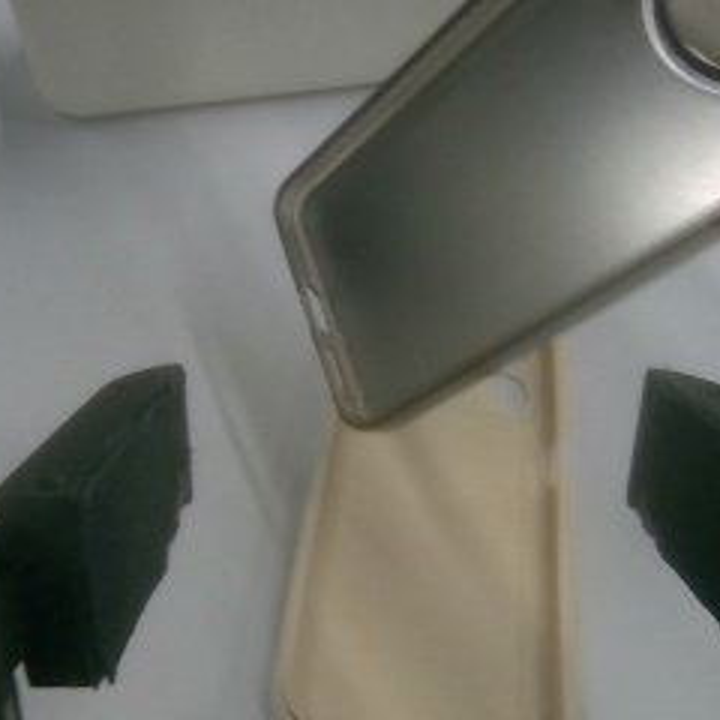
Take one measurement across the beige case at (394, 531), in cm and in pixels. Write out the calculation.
Real size ≈ 8.5 cm
Edges: (301, 531), (562, 531)
Size in the image = 562 - 301 = 261 px
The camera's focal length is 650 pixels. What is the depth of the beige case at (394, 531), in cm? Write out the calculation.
Depth = focal length × real size / size in the image = 650 × 8.5 / 261 = 21.2 cm
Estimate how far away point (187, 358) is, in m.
0.235
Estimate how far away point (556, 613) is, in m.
0.196
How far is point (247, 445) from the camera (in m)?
0.218
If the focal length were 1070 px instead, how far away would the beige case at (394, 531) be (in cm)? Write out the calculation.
Depth = focal length × real size / size in the image = 1070 × 8.5 / 261 = 34.8 cm
